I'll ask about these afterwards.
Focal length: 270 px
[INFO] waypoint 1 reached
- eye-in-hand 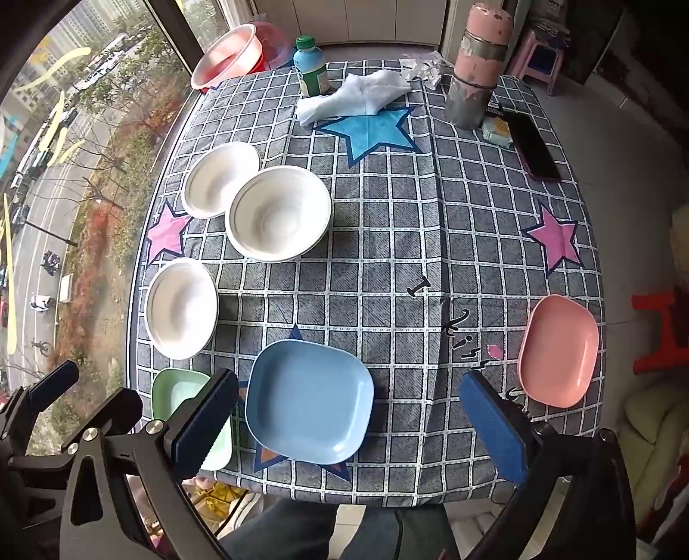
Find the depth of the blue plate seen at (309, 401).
300 mm.
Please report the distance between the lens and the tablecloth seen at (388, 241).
338 mm.
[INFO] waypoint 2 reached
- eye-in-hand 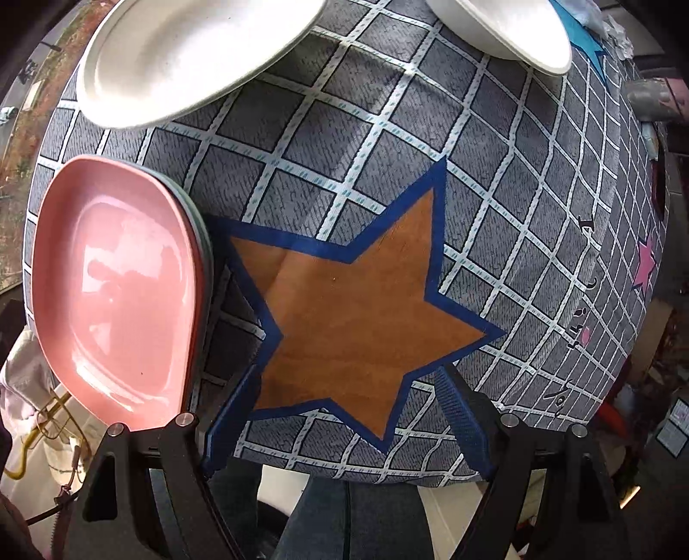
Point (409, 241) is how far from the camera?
136 mm.
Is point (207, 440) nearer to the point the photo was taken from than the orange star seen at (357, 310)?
Yes.
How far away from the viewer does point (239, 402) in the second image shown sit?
91 mm.
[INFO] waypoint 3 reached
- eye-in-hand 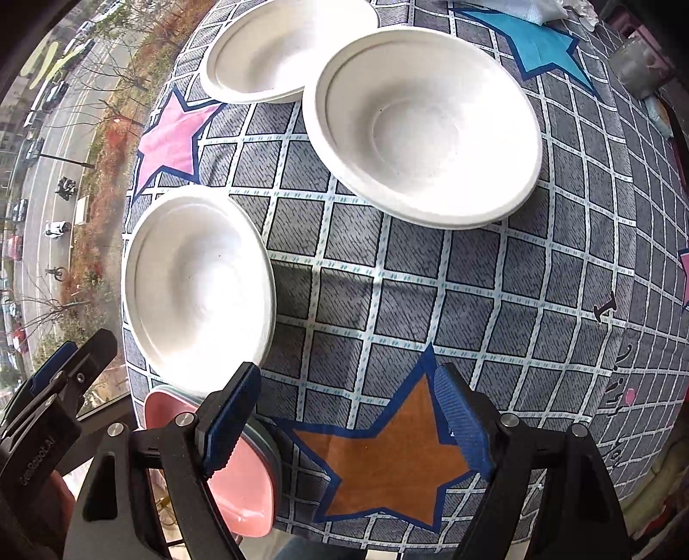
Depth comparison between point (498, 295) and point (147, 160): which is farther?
Point (147, 160).
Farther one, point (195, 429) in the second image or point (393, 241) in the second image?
Point (393, 241) in the second image.
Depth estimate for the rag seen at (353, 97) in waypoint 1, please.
352 mm.
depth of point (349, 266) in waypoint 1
337 mm.
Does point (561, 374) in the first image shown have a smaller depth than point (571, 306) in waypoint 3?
No.
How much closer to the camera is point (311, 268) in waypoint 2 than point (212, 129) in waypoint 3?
38 mm.
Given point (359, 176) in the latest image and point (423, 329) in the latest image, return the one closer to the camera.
Point (359, 176) in the latest image.
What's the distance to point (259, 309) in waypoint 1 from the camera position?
336 mm.
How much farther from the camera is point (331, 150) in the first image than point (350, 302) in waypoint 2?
229 mm.
